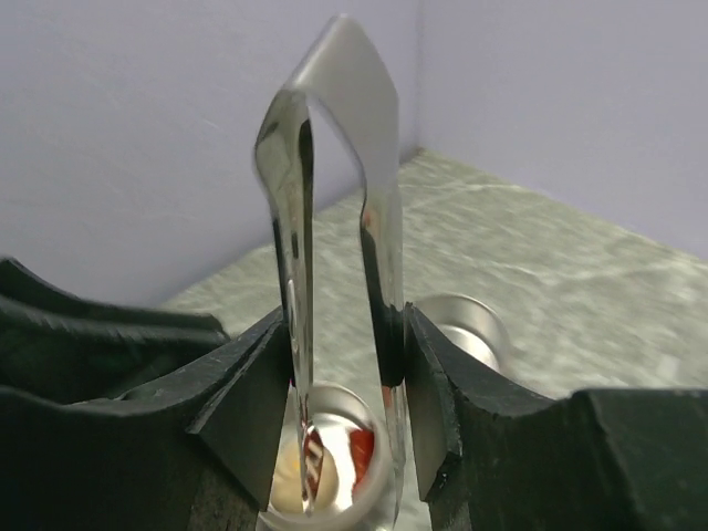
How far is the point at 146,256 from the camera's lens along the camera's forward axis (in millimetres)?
531

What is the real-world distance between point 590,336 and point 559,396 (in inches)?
3.37

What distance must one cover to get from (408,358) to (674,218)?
55.1 cm

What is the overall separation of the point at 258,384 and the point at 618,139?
22.93 inches

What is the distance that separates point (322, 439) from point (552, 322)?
0.273 meters

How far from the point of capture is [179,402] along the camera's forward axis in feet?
0.223

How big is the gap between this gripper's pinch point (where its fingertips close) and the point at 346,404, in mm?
249

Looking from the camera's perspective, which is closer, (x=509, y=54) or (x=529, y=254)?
(x=529, y=254)

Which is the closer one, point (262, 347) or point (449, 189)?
point (262, 347)

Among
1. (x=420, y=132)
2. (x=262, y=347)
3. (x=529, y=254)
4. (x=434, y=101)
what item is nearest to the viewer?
(x=262, y=347)

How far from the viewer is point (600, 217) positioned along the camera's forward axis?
0.595m

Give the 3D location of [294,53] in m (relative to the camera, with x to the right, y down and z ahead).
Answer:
(-0.085, -0.265, 0.547)

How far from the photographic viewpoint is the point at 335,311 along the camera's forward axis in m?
0.508

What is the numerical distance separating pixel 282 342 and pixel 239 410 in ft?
0.133

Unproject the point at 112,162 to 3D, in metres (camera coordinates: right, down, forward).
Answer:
(-0.265, -0.108, 0.458)

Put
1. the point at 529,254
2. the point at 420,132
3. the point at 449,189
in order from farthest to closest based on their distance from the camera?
the point at 420,132
the point at 449,189
the point at 529,254

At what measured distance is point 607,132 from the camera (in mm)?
540

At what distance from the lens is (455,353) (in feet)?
0.330

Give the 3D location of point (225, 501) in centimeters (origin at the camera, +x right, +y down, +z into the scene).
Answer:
(-2.5, 4.4, 7.9)

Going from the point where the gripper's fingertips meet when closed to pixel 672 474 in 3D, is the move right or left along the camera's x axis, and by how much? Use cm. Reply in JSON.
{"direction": "right", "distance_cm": 2.7}

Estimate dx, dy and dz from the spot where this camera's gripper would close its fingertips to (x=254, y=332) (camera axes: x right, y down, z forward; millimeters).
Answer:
(-24, 0, -32)

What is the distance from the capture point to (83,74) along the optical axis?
406 millimetres

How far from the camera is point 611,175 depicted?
0.562 m

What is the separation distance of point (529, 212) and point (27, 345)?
591 mm

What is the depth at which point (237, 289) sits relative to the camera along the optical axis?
1.806 ft

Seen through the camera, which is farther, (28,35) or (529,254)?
(529,254)

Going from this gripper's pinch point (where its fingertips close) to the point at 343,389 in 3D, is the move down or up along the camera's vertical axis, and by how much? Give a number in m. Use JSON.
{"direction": "down", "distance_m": 0.089}
